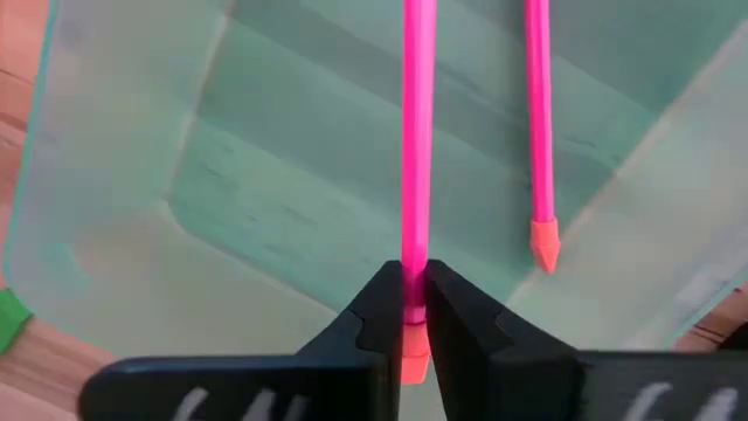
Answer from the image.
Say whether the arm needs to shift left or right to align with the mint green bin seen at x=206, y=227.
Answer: left
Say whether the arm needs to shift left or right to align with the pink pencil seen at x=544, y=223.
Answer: right
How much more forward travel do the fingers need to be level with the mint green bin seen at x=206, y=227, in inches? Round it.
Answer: 3 in
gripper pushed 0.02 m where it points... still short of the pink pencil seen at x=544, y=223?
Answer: yes
